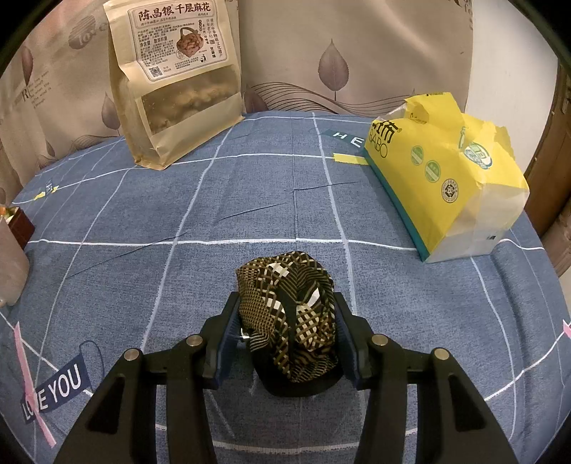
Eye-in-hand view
To move the paper bag seen at x=446, y=168 off the picture by the shortest route, should it be slid left or right?

Right

Pushed sideways the short way to the frame's border, which border does the paper bag seen at x=446, y=168 hit, left or right?

Right

